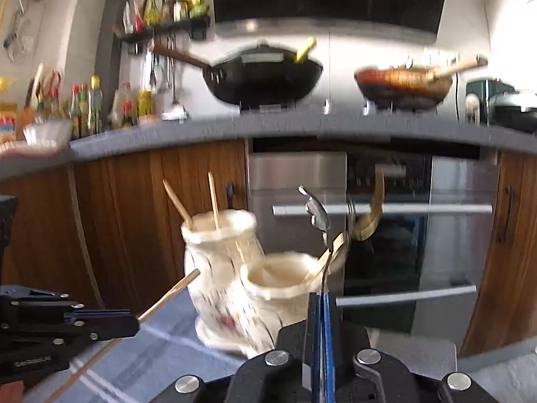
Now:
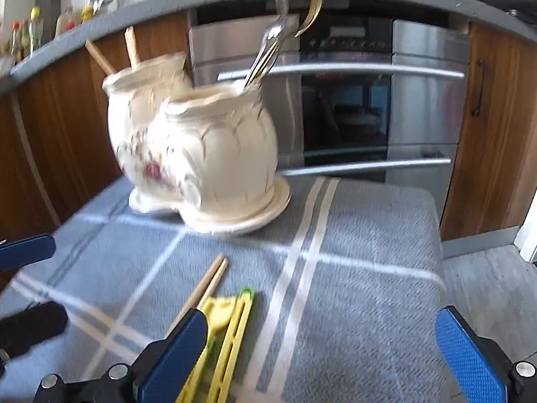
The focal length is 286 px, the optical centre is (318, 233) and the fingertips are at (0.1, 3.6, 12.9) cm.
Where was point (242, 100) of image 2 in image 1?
[313, 291]
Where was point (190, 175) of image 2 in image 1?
[266, 341]
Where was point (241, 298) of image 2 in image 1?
out of view
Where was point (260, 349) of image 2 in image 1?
out of view
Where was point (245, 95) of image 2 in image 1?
[316, 289]
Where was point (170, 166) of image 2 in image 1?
[248, 330]
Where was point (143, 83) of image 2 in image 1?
[223, 249]
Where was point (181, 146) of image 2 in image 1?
[260, 320]
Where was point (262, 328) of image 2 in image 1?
out of view
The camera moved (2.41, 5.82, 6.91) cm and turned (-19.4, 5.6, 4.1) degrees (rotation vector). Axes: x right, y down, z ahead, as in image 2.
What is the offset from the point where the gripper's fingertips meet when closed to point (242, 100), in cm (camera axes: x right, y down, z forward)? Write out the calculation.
In image 1: (313, 291)
Lens distortion: too large to triangulate
Depth by eye ≈ 17.2 cm
Right of the camera ≈ -5.2 cm
Down from the camera ≈ -8.9 cm
From the fingertips = (right, down, depth) - fingertips = (-5.2, -8.9, 17.2) - (0.1, 3.6, 12.9) = (-5.3, -12.5, 4.3) cm
Is that point where the fingertips would close? no
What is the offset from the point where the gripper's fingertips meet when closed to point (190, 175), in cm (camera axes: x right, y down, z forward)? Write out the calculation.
In image 1: (266, 341)
Lens distortion: too large to triangulate
Depth by eye ≈ 18.3 cm
Right of the camera ≈ -9.0 cm
Down from the camera ≈ -4.1 cm
From the fingertips = (right, down, depth) - fingertips = (-9.0, -4.1, 18.3) - (0.1, 3.6, 12.9) = (-9.1, -7.7, 5.4) cm
Is that point where the fingertips would close? no
